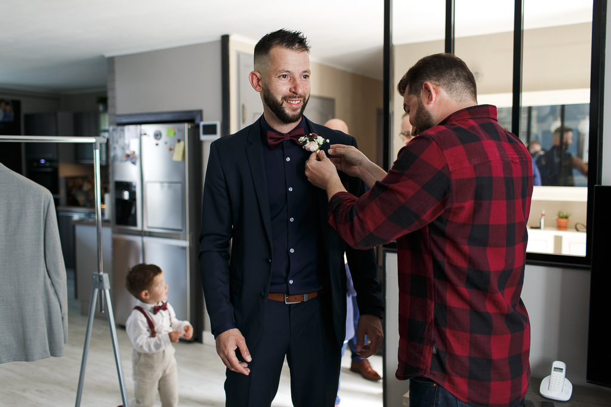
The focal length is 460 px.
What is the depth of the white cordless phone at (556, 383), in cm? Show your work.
Edge pixels: (556, 360), (556, 400)
True size across the view ≈ 15.9 cm
Size in pixels = 400 - 360 = 40 px
Distance from the camera = focal length * true size / size in pixels = 460 * 15.9 / 40 = 182.8 cm
